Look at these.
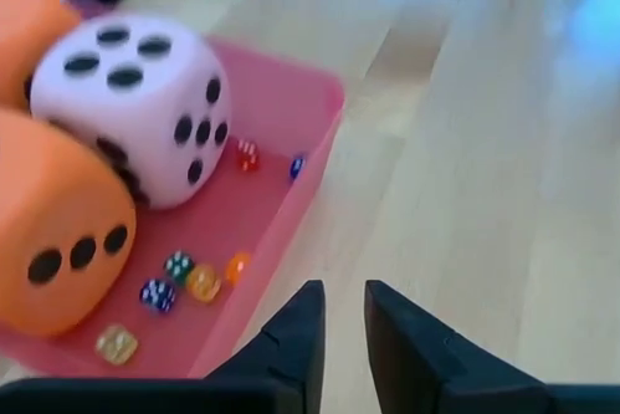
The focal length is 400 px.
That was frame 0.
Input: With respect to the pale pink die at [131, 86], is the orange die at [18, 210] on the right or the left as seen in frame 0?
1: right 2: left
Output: 2: left
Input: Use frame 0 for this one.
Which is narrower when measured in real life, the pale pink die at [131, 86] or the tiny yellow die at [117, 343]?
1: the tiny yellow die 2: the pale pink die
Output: 1: the tiny yellow die
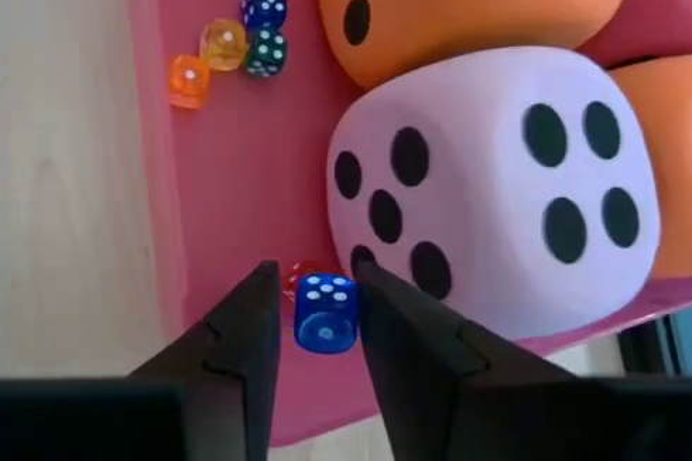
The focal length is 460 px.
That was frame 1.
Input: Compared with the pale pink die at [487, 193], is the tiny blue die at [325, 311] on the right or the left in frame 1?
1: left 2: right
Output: 1: left
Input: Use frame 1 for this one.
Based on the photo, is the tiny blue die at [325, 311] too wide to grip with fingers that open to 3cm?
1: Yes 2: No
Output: 2: No
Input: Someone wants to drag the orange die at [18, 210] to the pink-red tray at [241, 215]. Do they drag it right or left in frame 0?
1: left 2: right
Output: 2: right
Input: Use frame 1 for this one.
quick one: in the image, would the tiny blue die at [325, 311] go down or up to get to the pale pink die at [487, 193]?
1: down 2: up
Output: 2: up
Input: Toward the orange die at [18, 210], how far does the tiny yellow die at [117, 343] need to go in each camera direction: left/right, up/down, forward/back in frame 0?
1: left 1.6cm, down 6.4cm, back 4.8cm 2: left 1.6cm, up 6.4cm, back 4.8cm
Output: 2: left 1.6cm, up 6.4cm, back 4.8cm
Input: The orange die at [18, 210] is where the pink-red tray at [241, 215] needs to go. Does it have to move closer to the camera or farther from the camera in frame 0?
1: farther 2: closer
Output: 2: closer
